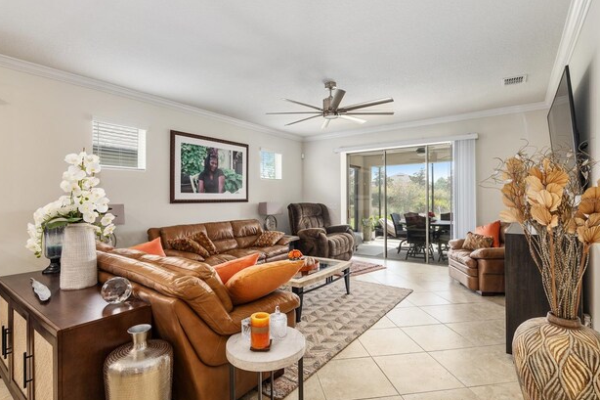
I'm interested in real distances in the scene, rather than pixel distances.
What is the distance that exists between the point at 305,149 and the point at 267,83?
356 centimetres

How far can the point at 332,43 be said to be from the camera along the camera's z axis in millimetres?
2843

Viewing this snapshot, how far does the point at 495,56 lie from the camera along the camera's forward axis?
3.14 metres

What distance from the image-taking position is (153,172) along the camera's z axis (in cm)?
441

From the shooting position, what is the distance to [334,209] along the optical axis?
689 cm

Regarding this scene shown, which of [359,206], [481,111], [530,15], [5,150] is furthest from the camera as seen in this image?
[359,206]

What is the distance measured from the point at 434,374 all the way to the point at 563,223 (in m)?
1.49

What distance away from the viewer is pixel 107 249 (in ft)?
8.03

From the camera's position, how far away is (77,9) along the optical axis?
2.35 metres

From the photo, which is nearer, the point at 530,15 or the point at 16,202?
the point at 530,15

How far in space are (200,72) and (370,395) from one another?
11.7 feet

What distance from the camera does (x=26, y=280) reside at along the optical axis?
2097 millimetres

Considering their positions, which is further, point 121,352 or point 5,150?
point 5,150

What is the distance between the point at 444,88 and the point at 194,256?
404 centimetres

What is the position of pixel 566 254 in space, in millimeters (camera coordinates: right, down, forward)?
(1216, 250, 1385)

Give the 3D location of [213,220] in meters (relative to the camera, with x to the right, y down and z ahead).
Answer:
(-1.50, 0.36, 5.27)

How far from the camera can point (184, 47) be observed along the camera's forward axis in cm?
293

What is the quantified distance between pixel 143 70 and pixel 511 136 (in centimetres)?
554

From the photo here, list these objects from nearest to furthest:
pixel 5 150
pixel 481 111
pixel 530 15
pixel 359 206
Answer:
pixel 530 15 < pixel 5 150 < pixel 481 111 < pixel 359 206

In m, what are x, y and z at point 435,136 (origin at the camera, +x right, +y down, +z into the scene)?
(2.54, -1.19, 5.69)

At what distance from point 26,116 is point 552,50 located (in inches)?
215

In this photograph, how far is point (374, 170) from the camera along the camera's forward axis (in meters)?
6.57
